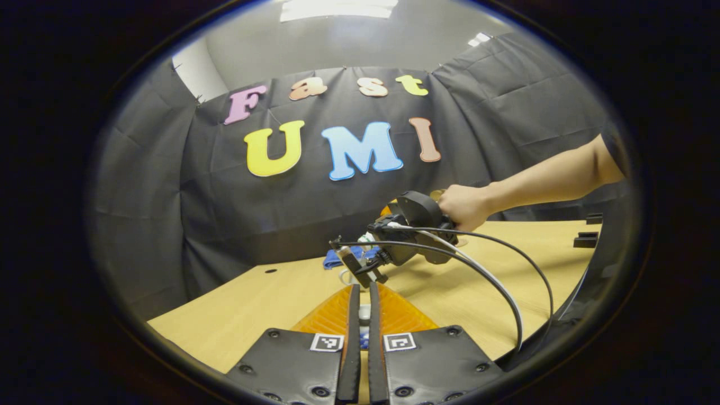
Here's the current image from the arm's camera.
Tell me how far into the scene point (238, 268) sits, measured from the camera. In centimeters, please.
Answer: 77.1 centimeters.
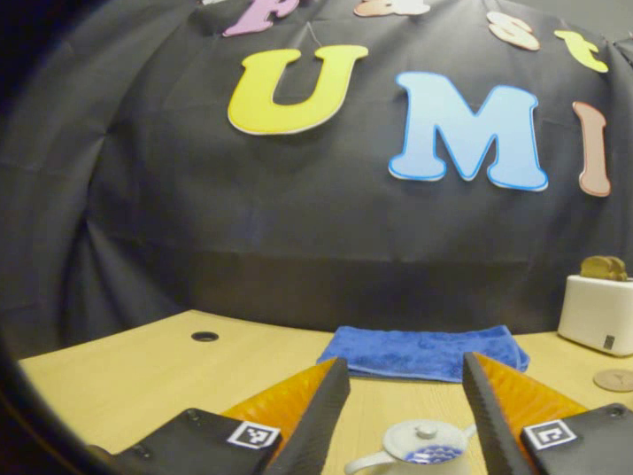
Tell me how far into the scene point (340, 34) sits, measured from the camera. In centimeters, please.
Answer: 63.9 centimeters.
